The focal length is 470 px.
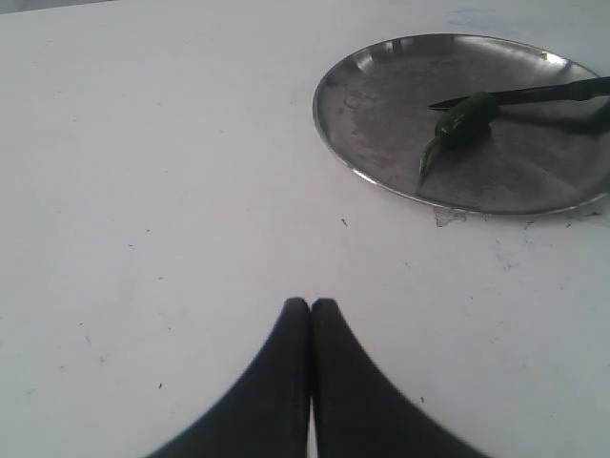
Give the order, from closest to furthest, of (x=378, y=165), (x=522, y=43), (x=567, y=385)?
(x=567, y=385), (x=378, y=165), (x=522, y=43)

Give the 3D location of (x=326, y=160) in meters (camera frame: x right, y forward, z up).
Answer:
(0.018, 0.365, 0.037)

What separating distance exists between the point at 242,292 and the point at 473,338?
127mm

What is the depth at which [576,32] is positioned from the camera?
0.533 m

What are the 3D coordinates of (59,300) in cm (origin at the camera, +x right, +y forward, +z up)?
(-13.9, 27.0, -5.3)

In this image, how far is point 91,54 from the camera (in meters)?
0.518

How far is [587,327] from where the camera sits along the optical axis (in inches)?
9.84

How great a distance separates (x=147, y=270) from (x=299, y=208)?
0.350 feet

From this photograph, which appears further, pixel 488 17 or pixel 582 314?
pixel 488 17

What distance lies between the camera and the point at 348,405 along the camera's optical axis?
0.072 meters

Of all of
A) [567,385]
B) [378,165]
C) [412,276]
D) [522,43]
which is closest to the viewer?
[567,385]

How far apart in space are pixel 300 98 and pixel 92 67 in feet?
0.753

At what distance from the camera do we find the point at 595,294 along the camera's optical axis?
26.6 centimetres

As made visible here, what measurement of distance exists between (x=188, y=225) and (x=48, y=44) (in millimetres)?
372

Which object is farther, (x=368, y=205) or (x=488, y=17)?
(x=488, y=17)

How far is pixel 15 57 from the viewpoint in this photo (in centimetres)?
51.8

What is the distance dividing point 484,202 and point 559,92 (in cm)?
14.8

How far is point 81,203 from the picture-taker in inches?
13.09

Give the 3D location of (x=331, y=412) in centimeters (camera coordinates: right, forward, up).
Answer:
(0.4, 7.0, -3.0)

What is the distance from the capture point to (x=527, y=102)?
40.3 cm

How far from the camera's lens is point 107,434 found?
21.3cm

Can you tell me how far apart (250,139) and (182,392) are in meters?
0.218
